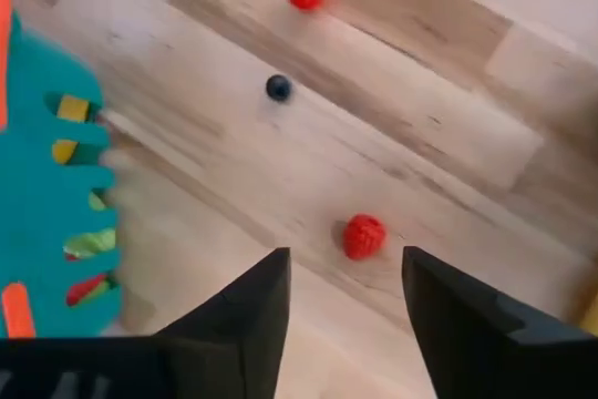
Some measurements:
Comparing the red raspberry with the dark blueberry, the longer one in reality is the red raspberry.
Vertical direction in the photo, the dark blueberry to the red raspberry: down.
